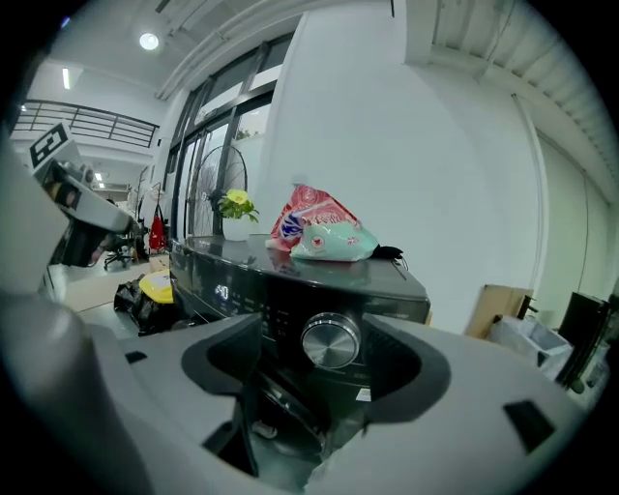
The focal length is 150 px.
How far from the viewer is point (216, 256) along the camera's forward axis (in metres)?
0.22

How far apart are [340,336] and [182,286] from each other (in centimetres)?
36.6

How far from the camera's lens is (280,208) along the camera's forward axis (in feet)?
3.46

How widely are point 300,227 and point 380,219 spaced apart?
0.70m

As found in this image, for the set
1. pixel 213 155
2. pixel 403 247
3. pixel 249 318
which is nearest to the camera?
pixel 249 318

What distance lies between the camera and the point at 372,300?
0.14 m

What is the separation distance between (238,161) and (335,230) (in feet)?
6.31

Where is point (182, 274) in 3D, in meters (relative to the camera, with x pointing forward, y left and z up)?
(0.275, 0.296, -0.066)

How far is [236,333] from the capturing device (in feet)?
0.20

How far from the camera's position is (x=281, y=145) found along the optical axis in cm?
101.3

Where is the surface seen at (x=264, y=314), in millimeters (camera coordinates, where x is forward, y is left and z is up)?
(179, 59, -92)

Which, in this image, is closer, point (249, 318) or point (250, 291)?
point (249, 318)

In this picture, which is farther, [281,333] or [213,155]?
[213,155]

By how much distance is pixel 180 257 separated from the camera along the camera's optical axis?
27.9 cm

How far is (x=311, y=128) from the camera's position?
914 millimetres

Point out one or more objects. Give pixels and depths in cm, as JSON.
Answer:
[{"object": "dial", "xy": [331, 341], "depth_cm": 13.6}]

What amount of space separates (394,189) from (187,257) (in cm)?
99.6

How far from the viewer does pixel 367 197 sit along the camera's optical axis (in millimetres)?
835
